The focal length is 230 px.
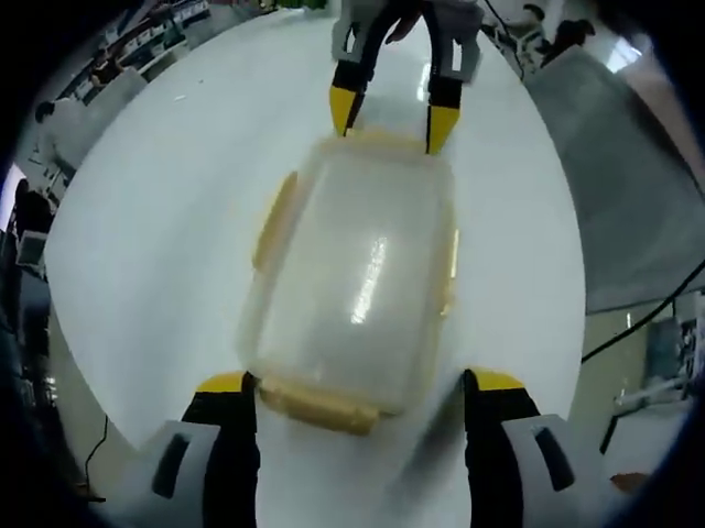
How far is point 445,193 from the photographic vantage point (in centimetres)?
15.8

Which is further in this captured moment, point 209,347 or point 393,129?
point 393,129

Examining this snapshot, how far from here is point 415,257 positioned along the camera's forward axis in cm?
14.2

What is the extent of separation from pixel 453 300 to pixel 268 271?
0.379ft

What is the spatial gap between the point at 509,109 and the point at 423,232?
0.253 m

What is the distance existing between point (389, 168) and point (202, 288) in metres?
0.161

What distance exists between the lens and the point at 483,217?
6.02 inches

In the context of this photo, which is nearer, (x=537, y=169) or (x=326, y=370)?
(x=326, y=370)

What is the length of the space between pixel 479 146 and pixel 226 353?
10.38 inches

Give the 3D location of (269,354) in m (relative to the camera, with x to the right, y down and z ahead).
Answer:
(-0.053, 0.053, 0.122)

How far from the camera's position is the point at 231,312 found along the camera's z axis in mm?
130

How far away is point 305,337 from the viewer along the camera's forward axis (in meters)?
0.126

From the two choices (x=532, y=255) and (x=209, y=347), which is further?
(x=532, y=255)

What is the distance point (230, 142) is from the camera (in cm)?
18.2

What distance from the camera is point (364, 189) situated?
0.519 feet

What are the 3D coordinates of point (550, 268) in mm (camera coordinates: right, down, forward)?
(151, 4, 140)

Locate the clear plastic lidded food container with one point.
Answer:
(353, 281)

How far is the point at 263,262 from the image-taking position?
5.47 inches
